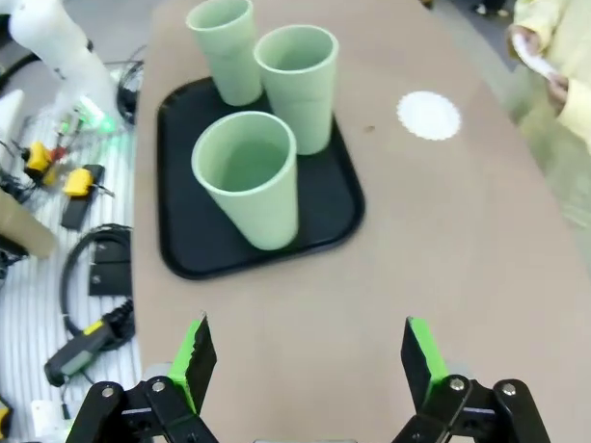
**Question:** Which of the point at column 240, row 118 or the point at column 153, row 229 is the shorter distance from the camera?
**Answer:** the point at column 240, row 118

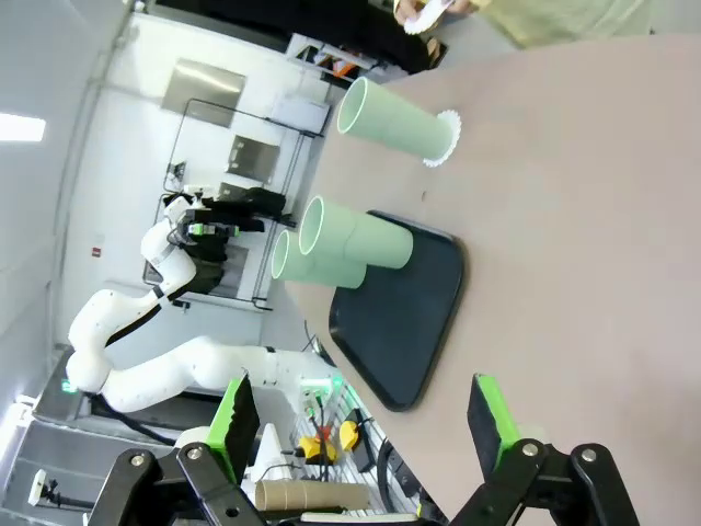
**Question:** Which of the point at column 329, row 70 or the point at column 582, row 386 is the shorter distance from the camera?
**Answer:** the point at column 582, row 386

